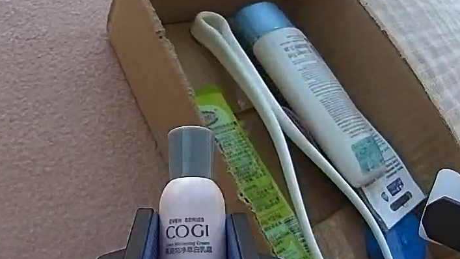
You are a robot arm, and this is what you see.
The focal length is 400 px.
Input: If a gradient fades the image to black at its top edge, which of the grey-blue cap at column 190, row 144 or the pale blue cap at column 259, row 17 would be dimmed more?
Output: The pale blue cap
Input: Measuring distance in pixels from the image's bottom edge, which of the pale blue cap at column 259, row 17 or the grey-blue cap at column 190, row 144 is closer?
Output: The grey-blue cap
